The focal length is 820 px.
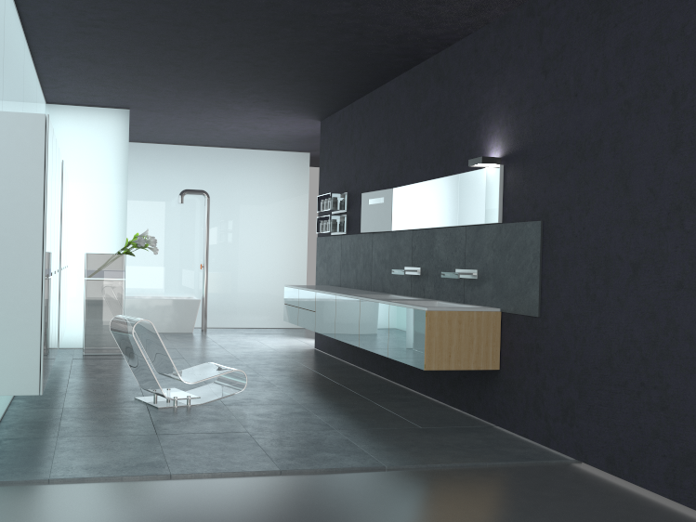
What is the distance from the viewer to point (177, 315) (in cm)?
1566

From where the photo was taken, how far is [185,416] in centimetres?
753

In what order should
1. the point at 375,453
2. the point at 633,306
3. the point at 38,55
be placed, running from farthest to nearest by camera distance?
1. the point at 38,55
2. the point at 375,453
3. the point at 633,306

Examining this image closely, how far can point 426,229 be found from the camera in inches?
364

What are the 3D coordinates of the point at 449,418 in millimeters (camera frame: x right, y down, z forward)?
(966, 1508, 7942)

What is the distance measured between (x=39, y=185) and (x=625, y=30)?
4517 mm

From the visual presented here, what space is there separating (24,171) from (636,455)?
4.95 metres

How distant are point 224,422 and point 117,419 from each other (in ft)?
3.16

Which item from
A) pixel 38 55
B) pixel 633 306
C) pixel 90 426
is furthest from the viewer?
pixel 38 55

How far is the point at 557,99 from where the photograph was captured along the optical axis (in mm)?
6809

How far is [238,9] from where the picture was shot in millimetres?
7625

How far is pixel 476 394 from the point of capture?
26.4 feet

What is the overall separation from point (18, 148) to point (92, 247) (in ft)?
21.5

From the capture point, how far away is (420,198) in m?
9.41

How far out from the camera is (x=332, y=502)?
5.11 meters

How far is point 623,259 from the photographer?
592cm

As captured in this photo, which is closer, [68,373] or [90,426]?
[90,426]

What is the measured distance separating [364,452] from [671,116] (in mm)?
3245

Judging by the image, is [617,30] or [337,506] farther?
[617,30]

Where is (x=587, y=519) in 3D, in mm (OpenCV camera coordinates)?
(1423, 1541, 4982)

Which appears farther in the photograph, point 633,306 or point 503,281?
point 503,281

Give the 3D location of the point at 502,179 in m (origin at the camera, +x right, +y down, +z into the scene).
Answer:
(1.40, -0.74, 7.63)

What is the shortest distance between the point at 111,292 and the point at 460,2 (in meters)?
6.99
